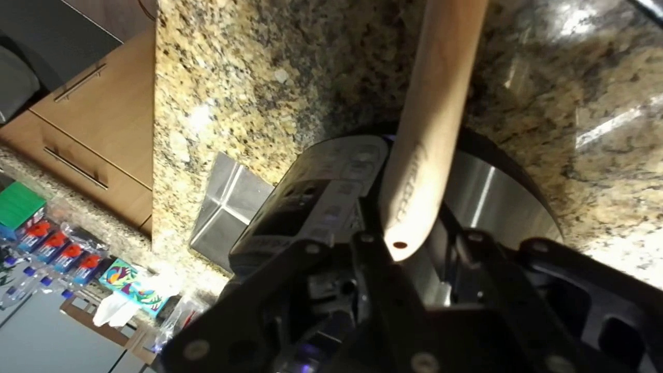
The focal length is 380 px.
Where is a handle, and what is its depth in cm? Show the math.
Pixel: (58, 157)
Opposite edges: (45, 146), (107, 189)
Apparent size = √((107 − 45)² + (189 − 146)²) = 75 px
True size ≈ 21.1 cm
Depth = focal length × true size ÷ apparent size = 380 × 21.1 ÷ 75 = 106.9 cm
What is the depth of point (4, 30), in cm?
224.6
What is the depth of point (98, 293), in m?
1.398
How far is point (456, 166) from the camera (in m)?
0.253
